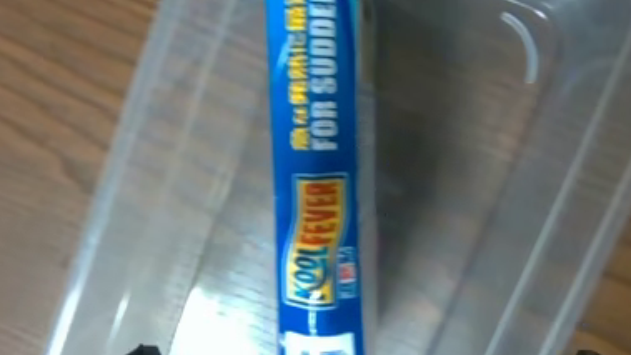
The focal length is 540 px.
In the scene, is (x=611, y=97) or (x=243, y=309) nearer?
(x=611, y=97)

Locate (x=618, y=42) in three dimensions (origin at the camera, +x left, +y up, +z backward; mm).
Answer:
(-129, 57, -219)

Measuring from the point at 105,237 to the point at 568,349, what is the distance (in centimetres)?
22.1

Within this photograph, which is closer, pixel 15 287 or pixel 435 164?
pixel 435 164

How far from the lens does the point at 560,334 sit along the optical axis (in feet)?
0.773

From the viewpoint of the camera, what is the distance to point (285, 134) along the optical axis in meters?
0.133

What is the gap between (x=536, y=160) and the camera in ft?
0.752

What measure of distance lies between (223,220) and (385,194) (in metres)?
0.075

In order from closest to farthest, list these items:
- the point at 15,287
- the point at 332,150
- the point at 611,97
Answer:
1. the point at 332,150
2. the point at 611,97
3. the point at 15,287

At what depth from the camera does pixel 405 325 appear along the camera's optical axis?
0.245 m

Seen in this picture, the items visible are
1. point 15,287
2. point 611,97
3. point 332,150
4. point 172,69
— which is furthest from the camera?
point 15,287

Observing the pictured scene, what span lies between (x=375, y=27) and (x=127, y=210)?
140 millimetres

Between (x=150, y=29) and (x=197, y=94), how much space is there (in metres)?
0.035

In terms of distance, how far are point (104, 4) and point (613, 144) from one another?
23.2 cm

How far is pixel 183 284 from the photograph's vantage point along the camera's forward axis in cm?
25.8

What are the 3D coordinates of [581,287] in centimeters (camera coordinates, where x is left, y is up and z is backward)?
(-12.0, -5.0, -23.2)

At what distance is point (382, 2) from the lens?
23.2cm

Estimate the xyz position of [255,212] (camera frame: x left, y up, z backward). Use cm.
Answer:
(2.7, -1.6, -25.0)

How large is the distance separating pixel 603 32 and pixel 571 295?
11.6 cm

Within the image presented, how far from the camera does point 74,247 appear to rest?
0.264m

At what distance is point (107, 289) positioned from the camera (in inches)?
10.38

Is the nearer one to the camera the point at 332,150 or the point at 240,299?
the point at 332,150

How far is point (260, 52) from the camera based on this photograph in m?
0.242
